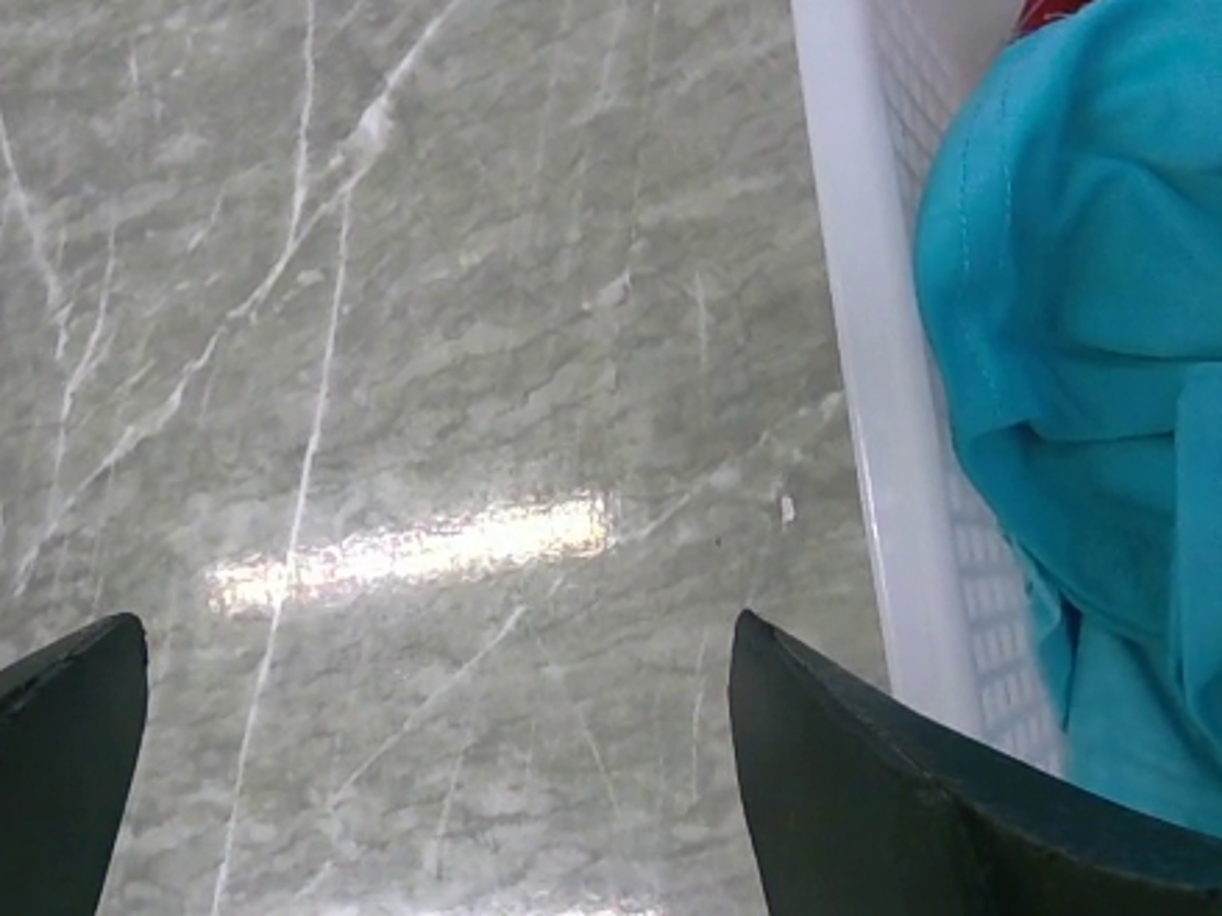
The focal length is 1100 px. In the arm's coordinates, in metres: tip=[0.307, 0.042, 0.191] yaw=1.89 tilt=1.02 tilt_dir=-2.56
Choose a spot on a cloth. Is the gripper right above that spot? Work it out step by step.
Cloth: pixel (1131, 196)
Going straight down, the gripper lands at: (698, 627)
Offset right in the image ≈ 0.102 m
Offset up in the image ≈ 0.085 m
Image right, in the arm's axes = (cos(yaw), sin(yaw)) = (cos(1.89), sin(1.89)) = (-0.314, 0.949)
Image up, in the arm's axes = (-sin(yaw), cos(yaw)) = (-0.949, -0.314)
Move = offset right * image right + offset up * image up = 0.102 * (-0.314, 0.949) + 0.085 * (-0.949, -0.314) = (-0.113, 0.070) m
Target = tip + move = (0.307, 0.042) + (-0.113, 0.070) = (0.194, 0.112) m
Distance to move = sqrt((-0.113)^2 + 0.070^2) = 0.133 m
Lined up (within 0.02 m)? 0.133 >= 0.02, so no
